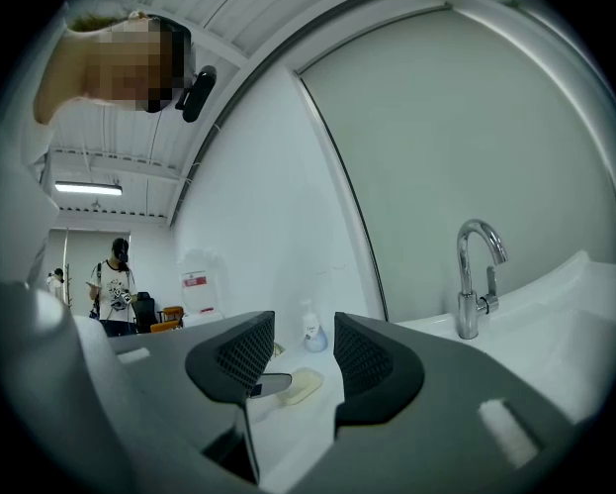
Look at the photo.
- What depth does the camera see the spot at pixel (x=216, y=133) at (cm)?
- Its depth is about 126.6 cm.
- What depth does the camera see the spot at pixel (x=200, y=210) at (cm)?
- Its depth is about 137.5 cm.
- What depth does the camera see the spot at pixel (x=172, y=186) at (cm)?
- Its depth is about 192.5 cm.
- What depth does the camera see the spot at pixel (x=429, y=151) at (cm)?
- Its depth is about 40.1 cm.
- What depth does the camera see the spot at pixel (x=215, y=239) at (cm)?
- Its depth is about 107.4 cm.
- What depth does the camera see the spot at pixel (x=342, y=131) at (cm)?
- Its depth is about 59.6 cm.
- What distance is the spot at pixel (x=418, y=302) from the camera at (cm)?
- Roughly 44.1 cm from the viewpoint.
